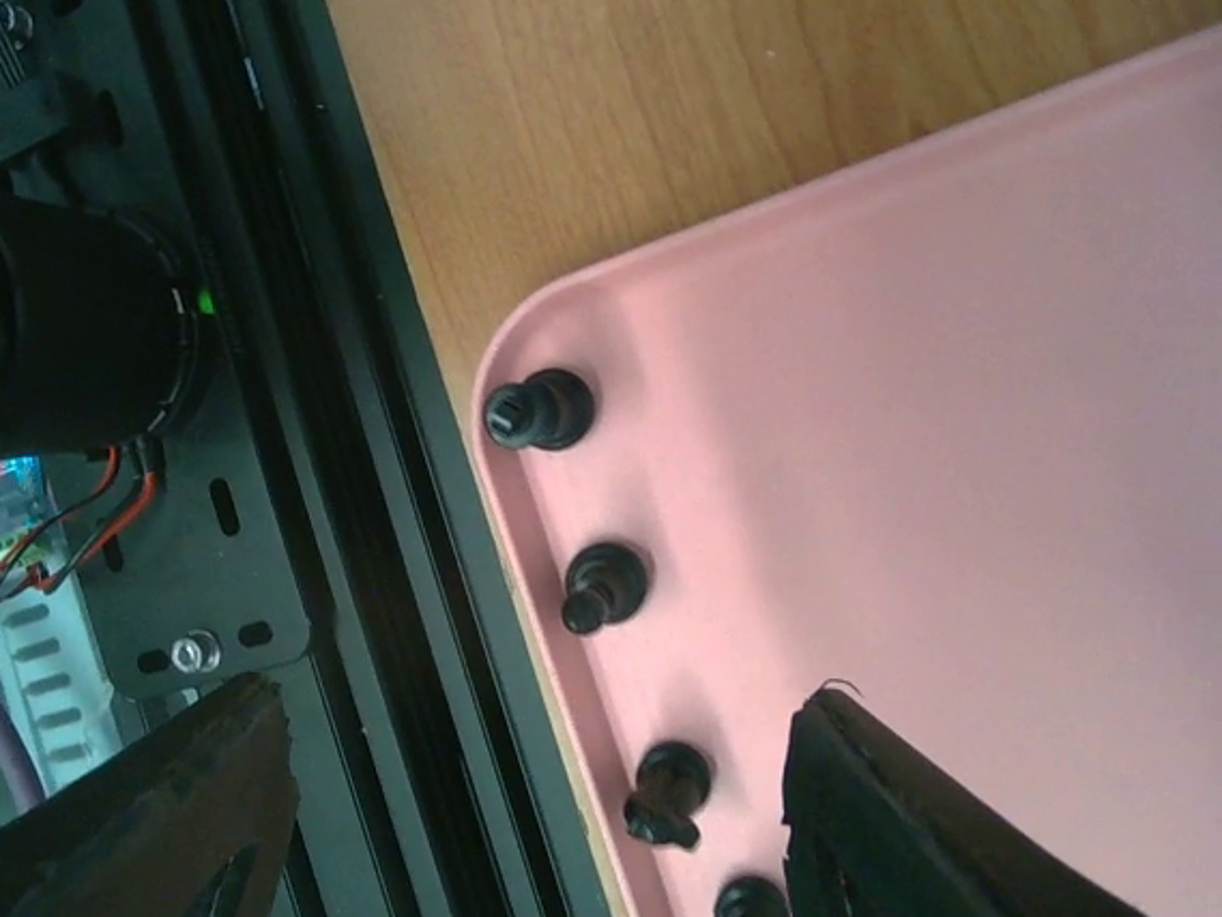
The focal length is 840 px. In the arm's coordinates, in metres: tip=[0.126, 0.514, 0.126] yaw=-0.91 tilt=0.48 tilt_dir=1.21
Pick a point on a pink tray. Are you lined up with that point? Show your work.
Pink tray: pixel (905, 443)
Where the gripper would land: (666, 554)
Gap right in the picture ≈ 0.051 m
Gap up in the picture ≈ 0.027 m
Picture right, in the arm's axes = (cos(yaw), sin(yaw)) = (cos(-0.91), sin(-0.91)) = (0.614, -0.790)
Picture up, in the arm's axes = (-sin(yaw), cos(yaw)) = (0.790, 0.614)
Move = gap right × picture right + gap up × picture up = 0.051 × (0.614, -0.790) + 0.027 × (0.790, 0.614) = (0.053, -0.024) m
Target = tip + move = (0.126, 0.514) + (0.053, -0.024) = (0.179, 0.490) m
Distance to move = √(0.053² + (-0.024)²) = 0.058 m
Lined up (within 0.02 m)? 0.058 ≥ 0.02, so no
